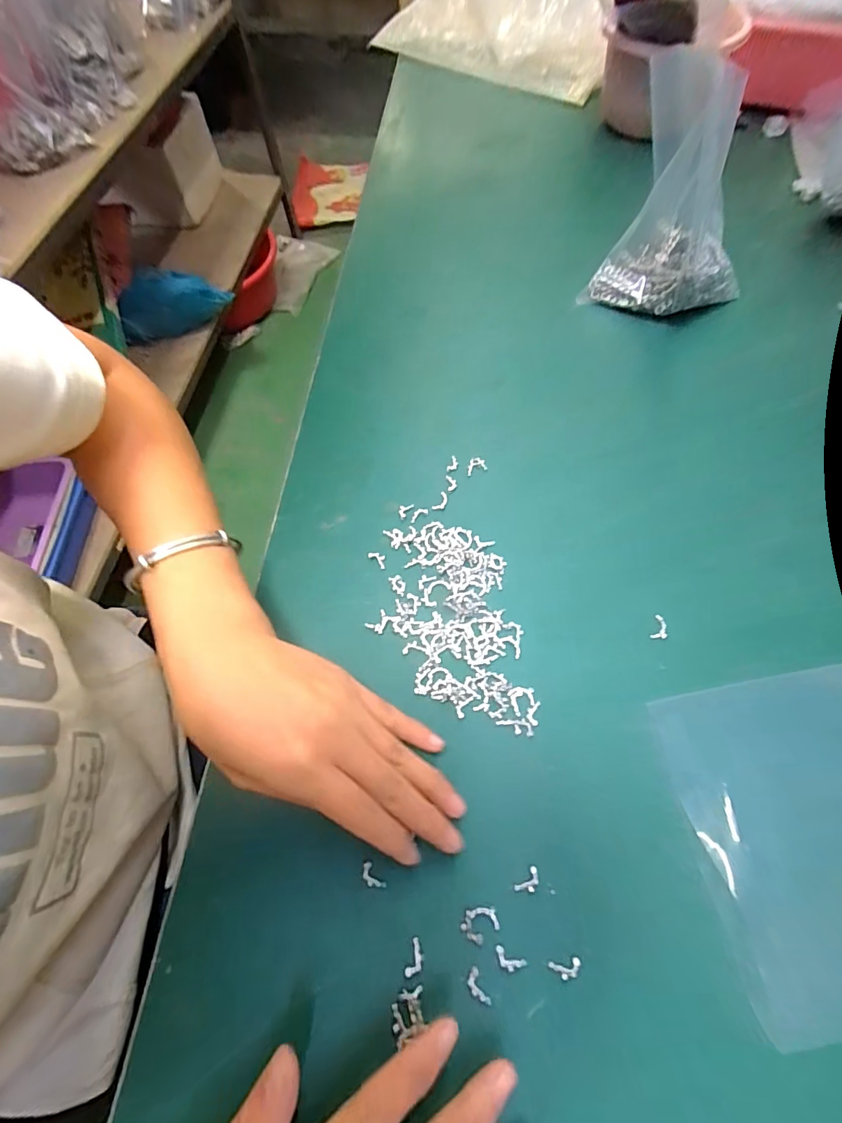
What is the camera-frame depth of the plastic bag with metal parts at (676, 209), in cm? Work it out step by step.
Opposite edges: (722, 57), (646, 316)
Actual size parallel to the image plane ≈ 21.0 cm
Apparent size = √((722 - 646)² + (316 - 57)²) = 270 px
Focal length ≈ 460 px
Distance from the camera = focal length × actual size / apparent size = 460 × 21.0 / 270 = 35.8 cm
